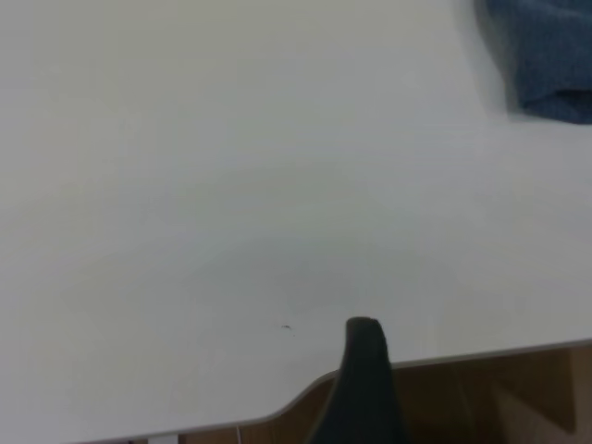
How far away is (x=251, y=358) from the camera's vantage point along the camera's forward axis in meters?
0.380

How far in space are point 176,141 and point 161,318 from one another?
5.76 inches

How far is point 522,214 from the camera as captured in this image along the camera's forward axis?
1.392 feet

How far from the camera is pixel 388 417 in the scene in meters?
0.088

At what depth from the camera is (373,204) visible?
0.431 m

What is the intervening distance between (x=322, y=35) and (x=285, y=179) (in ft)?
0.561

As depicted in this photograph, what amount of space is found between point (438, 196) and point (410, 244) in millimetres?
48

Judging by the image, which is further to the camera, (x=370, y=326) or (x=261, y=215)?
(x=261, y=215)

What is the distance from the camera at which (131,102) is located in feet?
1.576

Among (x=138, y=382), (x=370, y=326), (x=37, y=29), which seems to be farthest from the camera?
(x=37, y=29)

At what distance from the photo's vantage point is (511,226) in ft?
1.376

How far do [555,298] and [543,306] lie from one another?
0.036 feet

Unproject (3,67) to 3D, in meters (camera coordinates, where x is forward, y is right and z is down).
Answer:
(0.497, -0.260, -0.140)

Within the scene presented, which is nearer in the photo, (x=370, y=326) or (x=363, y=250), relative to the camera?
(x=370, y=326)

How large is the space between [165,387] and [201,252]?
0.315 feet

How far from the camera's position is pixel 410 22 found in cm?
53.3

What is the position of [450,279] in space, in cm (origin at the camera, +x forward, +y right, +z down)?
(40.1, 10.5, 3.6)

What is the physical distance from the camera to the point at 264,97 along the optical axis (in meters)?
0.480

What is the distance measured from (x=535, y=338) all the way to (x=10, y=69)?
0.474 m

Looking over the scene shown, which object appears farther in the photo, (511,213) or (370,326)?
(511,213)

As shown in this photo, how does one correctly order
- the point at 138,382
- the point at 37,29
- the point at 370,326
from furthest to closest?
the point at 37,29
the point at 138,382
the point at 370,326

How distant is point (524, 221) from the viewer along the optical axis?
42.1 cm

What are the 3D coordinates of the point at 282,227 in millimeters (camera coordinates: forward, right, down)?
(422, -15, -1)
